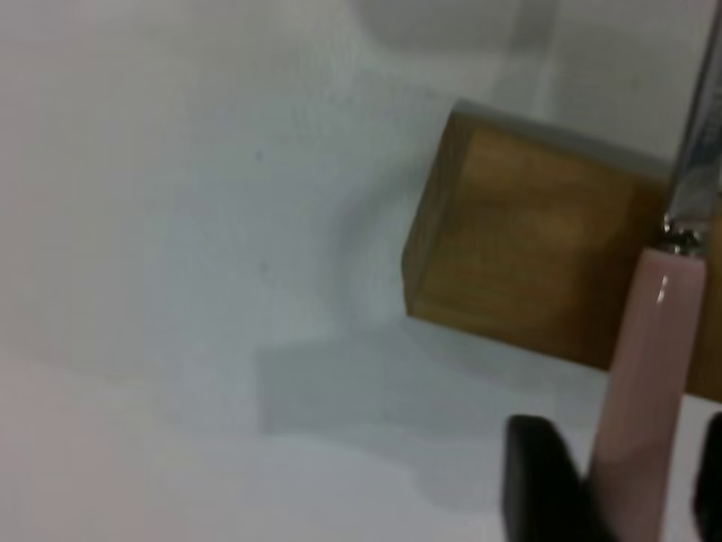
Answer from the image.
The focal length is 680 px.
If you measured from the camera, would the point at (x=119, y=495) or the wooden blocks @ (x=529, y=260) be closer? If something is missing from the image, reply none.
The wooden blocks @ (x=529, y=260)
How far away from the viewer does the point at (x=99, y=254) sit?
Roughly 14.4 cm
